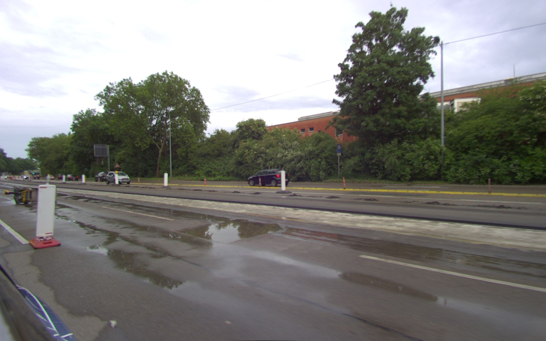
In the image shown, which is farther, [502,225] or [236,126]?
[236,126]

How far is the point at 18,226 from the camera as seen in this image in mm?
7979

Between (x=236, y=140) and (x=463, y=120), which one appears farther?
(x=236, y=140)

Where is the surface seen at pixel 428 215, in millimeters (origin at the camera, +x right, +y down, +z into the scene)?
(4366, 1214, 7772)

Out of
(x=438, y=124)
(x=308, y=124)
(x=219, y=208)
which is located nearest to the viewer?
(x=219, y=208)

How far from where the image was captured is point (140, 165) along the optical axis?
53.5m

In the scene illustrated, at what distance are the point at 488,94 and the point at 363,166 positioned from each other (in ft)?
32.6

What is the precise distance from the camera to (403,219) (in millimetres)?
7720

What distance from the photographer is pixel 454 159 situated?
1915 centimetres

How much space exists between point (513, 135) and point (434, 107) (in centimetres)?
519

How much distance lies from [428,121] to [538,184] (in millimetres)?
7428

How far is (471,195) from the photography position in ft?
41.1

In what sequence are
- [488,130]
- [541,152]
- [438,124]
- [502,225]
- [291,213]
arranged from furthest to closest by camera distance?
[438,124], [488,130], [541,152], [291,213], [502,225]

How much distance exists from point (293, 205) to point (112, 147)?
218 ft

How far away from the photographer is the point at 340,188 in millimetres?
19343

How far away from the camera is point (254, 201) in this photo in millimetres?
12143

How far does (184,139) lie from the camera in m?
44.3

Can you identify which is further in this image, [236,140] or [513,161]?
[236,140]

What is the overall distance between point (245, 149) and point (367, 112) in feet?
47.2

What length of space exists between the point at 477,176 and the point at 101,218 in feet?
68.8

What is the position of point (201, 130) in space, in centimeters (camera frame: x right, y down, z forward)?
(-1185, -663, 4977)

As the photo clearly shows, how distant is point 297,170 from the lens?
1075 inches

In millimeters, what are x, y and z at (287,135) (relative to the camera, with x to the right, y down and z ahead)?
(2318, -4154, 35884)
